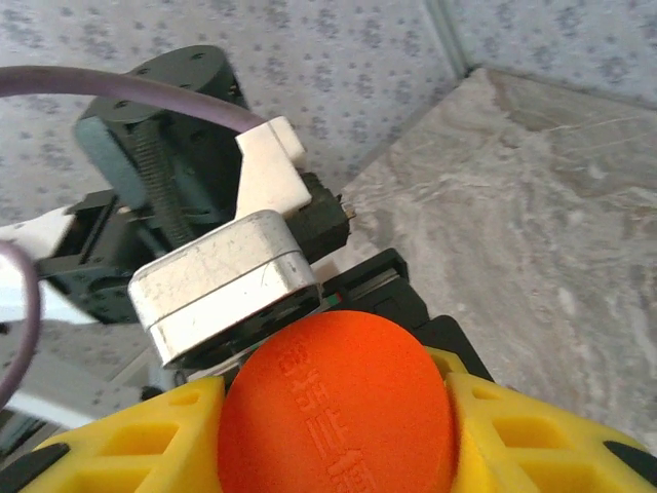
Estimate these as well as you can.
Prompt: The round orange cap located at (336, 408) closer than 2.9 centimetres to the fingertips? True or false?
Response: true

